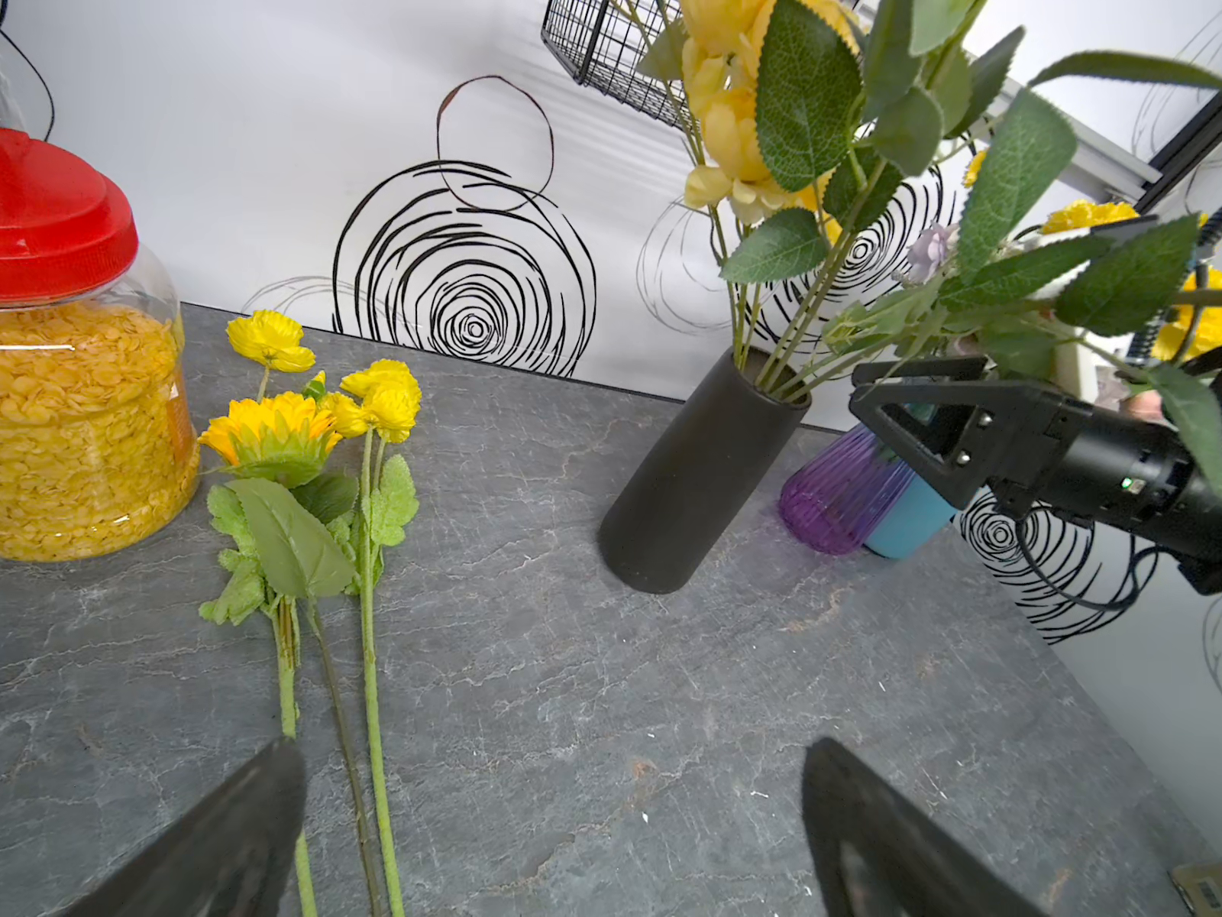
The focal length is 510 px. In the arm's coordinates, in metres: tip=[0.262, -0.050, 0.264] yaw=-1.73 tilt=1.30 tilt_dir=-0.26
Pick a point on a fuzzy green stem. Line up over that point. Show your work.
Fuzzy green stem: at (370, 638)
Where the gripper would land: below the picture
Gap right in the picture ≈ -0.047 m
Gap up in the picture ≈ 0.145 m
Picture right, in the arm's axes = (cos(yaw), sin(yaw)) = (cos(-1.73), sin(-1.73)) = (-0.159, -0.987)
Picture up, in the arm's axes = (-sin(yaw), cos(yaw)) = (0.987, -0.159)
Move = gap right * picture right + gap up * picture up = -0.047 * (-0.159, -0.987) + 0.145 * (0.987, -0.159) = (0.151, 0.023) m
New position = tip + move = (0.262, -0.050) + (0.151, 0.023) = (0.413, -0.027) m
Distance to move = sqrt(0.151^2 + 0.023^2) = 0.153 m
Lined up before the move (within 0.02 m)? 0.153 >= 0.02, so no
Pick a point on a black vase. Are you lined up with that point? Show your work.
Black vase: at (700, 472)
Where the gripper would land: below the picture
Gap right in the picture ≈ 0.157 m
Gap up in the picture ≈ 0.238 m
Picture right, in the arm's axes = (cos(yaw), sin(yaw)) = (cos(-1.73), sin(-1.73)) = (-0.159, -0.987)
Picture up, in the arm's axes = (-sin(yaw), cos(yaw)) = (0.987, -0.159)
Move = gap right * picture right + gap up * picture up = 0.157 * (-0.159, -0.987) + 0.238 * (0.987, -0.159) = (0.210, -0.193) m
New position = tip + move = (0.262, -0.050) + (0.210, -0.193) = (0.472, -0.243) m
Distance to move = sqrt(0.210^2 + (-0.193)^2) = 0.285 m
Lined up (within 0.02 m)? 0.285 >= 0.02, so no
